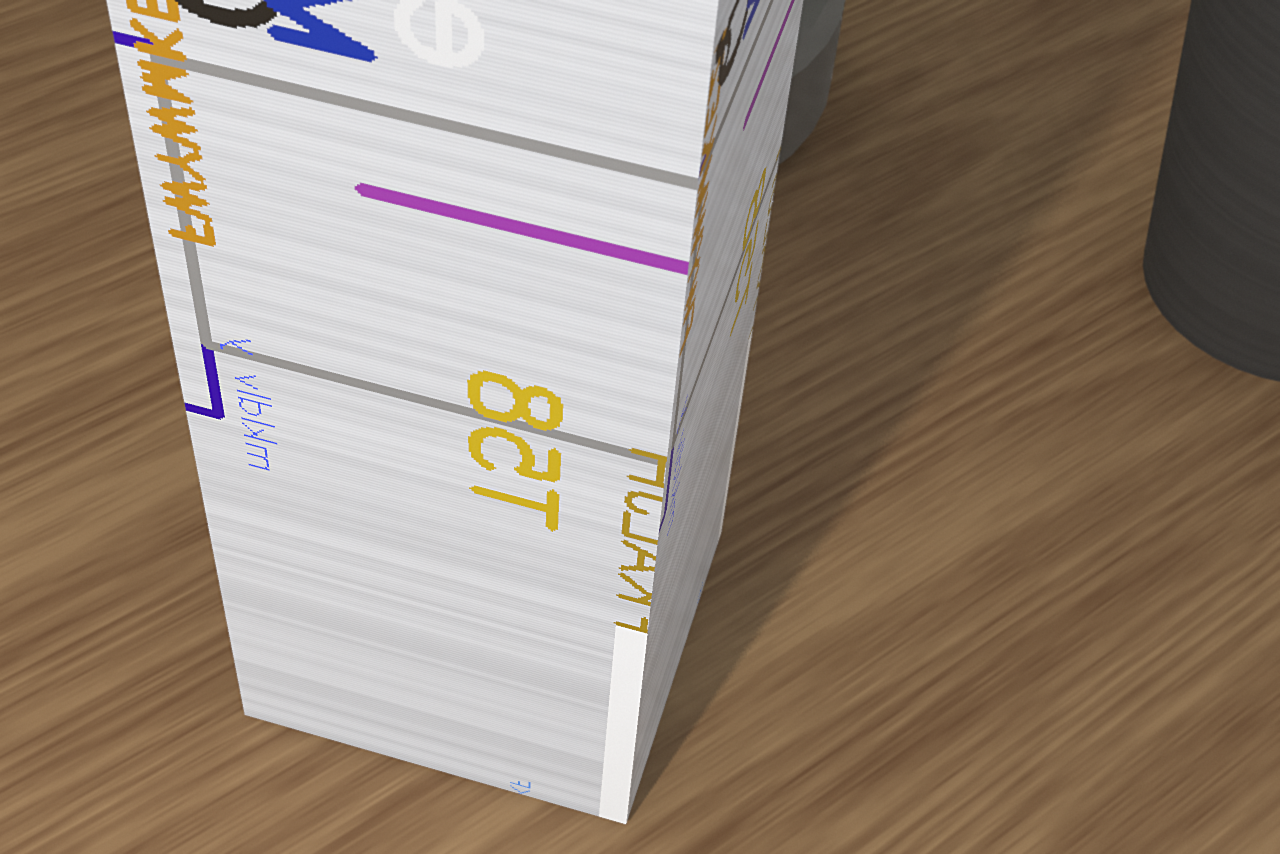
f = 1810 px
### If you measured from the camera, would the spot at pixel (50, 656) or the spot at pixel (1153, 131) be closer?
The spot at pixel (50, 656).

### How far is the spot at pixel (1005, 706) beyond the spot at pixel (670, 109) as seen from the camera?
14 centimetres.

### What is the distance between the camera and the spot at pixel (265, 421)?
27 centimetres.

### I'm wondering how far the spot at pixel (1005, 706) is from the spot at pixel (1153, 131).
19 centimetres.

### From the spot at pixel (670, 109), how far is the spot at pixel (265, 421)?
9 centimetres.

### Quick sanity check: the spot at pixel (302, 664) more than 60 centimetres out from the camera?
No.

